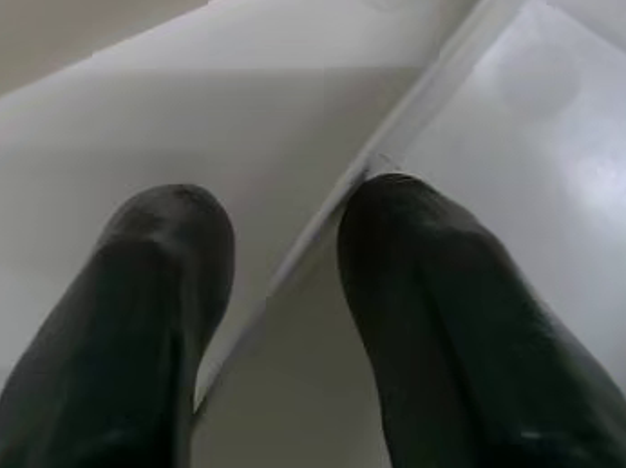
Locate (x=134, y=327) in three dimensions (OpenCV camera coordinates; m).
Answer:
(-0.016, 0.008, 0.065)

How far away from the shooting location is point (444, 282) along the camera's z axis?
73 millimetres

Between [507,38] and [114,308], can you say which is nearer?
[114,308]

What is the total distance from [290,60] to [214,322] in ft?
0.186

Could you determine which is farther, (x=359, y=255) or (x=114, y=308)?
(x=359, y=255)

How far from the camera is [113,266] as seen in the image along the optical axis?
0.071 meters

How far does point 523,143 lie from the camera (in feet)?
0.370

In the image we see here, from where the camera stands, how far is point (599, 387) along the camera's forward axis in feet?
0.221

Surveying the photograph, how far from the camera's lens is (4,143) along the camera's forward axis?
0.132 m

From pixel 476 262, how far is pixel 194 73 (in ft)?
0.229

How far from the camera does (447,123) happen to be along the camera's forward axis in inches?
4.68

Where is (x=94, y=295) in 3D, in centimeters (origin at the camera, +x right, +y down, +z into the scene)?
(-2.0, 0.6, 6.8)

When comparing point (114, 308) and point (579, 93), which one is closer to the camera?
point (114, 308)

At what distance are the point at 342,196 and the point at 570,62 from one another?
0.039 metres

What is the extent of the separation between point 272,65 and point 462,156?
0.034m

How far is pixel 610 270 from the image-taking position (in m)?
0.112

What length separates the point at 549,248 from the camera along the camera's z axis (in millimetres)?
112
